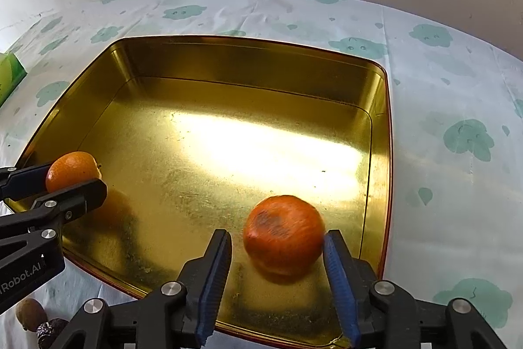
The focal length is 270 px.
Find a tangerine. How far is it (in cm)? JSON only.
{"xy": [284, 229], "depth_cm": 11.9}
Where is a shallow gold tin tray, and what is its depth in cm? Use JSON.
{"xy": [198, 128], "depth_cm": 20.0}
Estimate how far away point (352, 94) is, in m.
0.197
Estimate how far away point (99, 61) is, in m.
0.187
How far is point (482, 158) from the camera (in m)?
0.185
